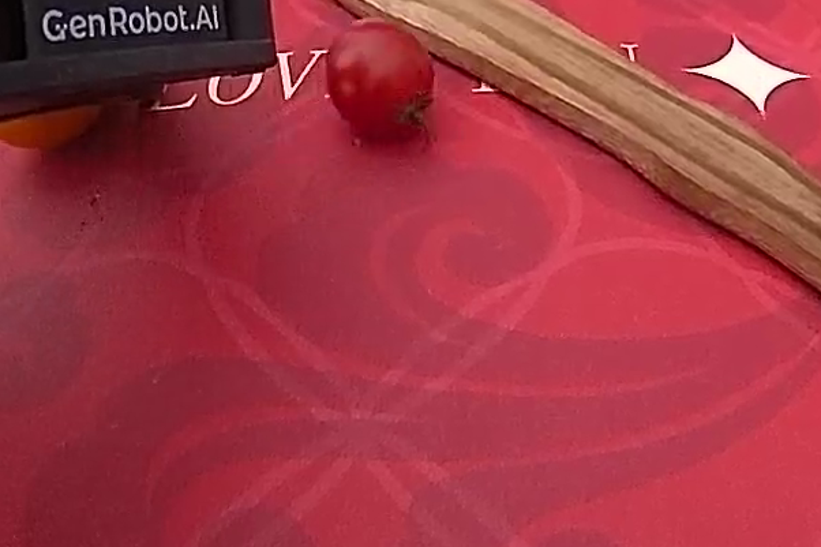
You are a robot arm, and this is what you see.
### Bucketing x into two bins where bin 0 is the right half, which does the wooden back scratcher fall in, column 1 or column 0?
Column 0

### Which side of the wooden back scratcher, left or right from the camera's view, is farther from the tomato at (375, 67) for a hand to reach in?
Right

### Suppose the picture is drawn on a screen starting at its top row. Which shows up first, the wooden back scratcher or the tomato at (375, 67)?
The tomato

### Calling sorted(objects, key=lambda o: o.y) on pixel coordinates with y pointing down, which is first, the wooden back scratcher or the tomato at (375, 67)?
The tomato

